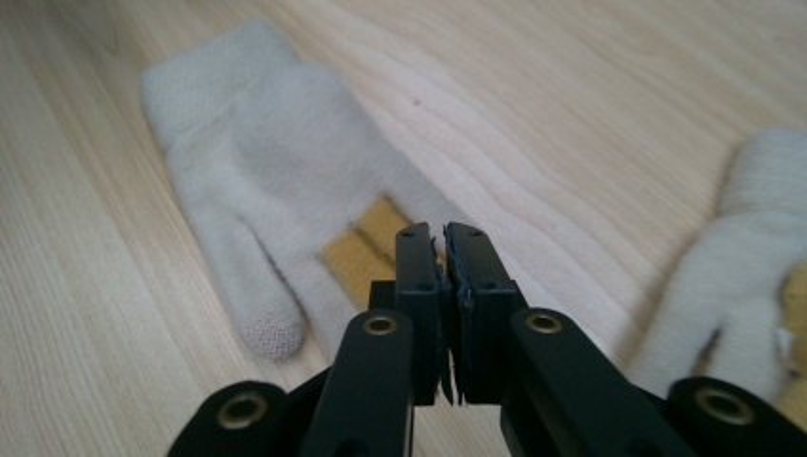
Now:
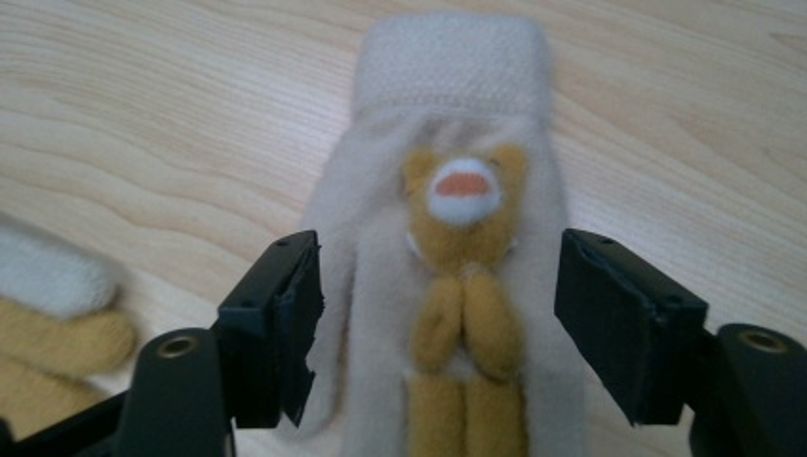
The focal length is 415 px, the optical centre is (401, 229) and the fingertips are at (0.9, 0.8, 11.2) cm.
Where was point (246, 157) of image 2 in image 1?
[606, 190]
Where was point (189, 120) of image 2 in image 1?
[562, 140]
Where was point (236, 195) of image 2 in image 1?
[593, 219]
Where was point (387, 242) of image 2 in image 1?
[758, 328]
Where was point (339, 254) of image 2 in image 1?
[709, 318]
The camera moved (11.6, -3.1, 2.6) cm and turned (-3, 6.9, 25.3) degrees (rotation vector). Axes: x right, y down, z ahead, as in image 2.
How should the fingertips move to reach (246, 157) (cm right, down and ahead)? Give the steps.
Match in image 1: (606, 190)
Lens distortion: small
Corrected for the turn = (606, 190) rotated by (3, -6.9, -25.3) degrees = (511, 100)
Disparity in x = 511 - 246 = 265 px
Pixels from centre = 511 - 401 = 110 px
Depth = (focal length · move right - pixels from centre · move ahead) / disparity = (415 · 11.6 - 110 · 2.6) / 265 = (4814 - 286) / 265 = 4528 / 265 = 17.1 cm
Right of the camera = (x - centre x) · depth / focal length = (246 - 401) · 17.1 / 415 = -6.4 cm
Down from the camera = (y - centre y) · depth / focal length = (157 - 229) · 17.1 / 415 = -3.0 cm
Offset = (right, down, depth) - fingertips = (-6.4, -3.0, 17.1) - (0.9, 0.8, 11.2) = (-7.3, -3.8, 5.9) cm
Is that point where the fingertips would close? no
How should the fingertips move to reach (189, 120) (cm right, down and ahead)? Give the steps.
Match in image 1: (562, 140)
Lens distortion: small
Corrected for the turn = (562, 140) rotated by (3, -6.9, -25.3) degrees = (454, 72)
Disparity in x = 454 - 189 = 265 px
Pixels from centre = 454 - 401 = 53 px
Depth = (focal length · move right - pixels from centre · move ahead) / disparity = (415 · 11.6 - 53 · 2.6) / 265 = (4814 - 137.8) / 265 = 4676.2 / 265 = 17.6 cm
Right of the camera = (x - centre x) · depth / focal length = (189 - 401) · 17.6 / 415 = -9.0 cm
Down from the camera = (y - centre y) · depth / focal length = (120 - 229) · 17.6 / 415 = -4.6 cm
Offset = (right, down, depth) - fingertips = (-9.0, -4.6, 17.6) - (0.9, 0.8, 11.2) = (-9.9, -5.4, 6.4) cm
Is that point where the fingertips would close? no
